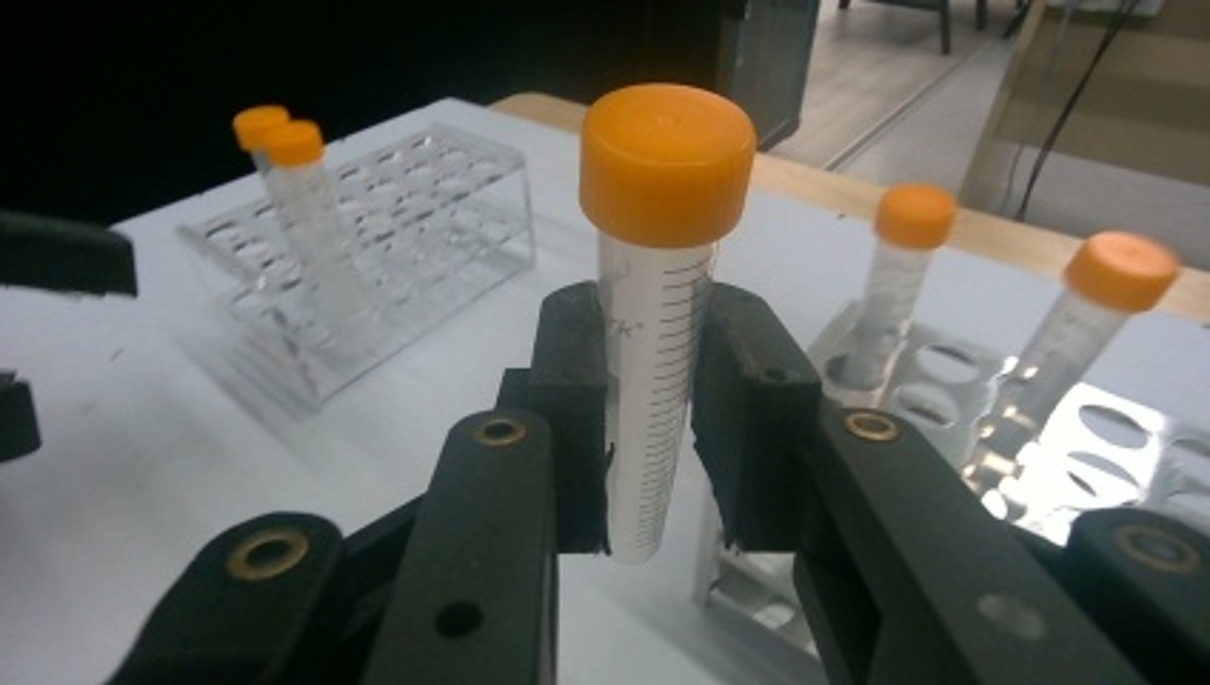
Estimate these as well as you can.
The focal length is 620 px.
Question: Versus the orange screw cap seen at x=917, y=206, is the orange-capped tube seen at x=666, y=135 further right or further left in the image?
Answer: left

Question: To get the orange-capped tube over to the orange screw cap seen at x=917, y=206, would it have to move closer to the camera or farther from the camera?
Answer: farther

Question: Is the orange screw cap seen at x=917, y=206 narrow enough for fingers limited to a 0.03 m opening? Answer yes or no.
Answer: Yes

